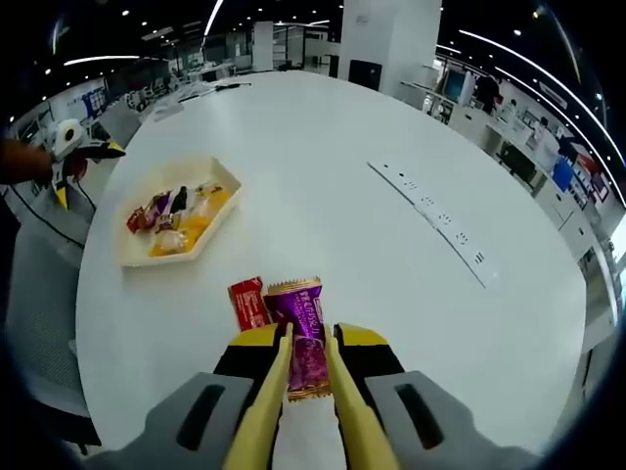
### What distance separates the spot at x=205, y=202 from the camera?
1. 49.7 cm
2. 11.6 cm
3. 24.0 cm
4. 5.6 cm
3

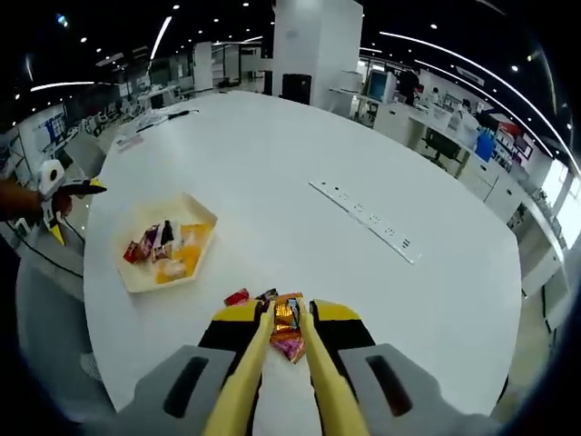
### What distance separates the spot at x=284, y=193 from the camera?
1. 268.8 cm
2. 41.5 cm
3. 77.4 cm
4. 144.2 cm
2

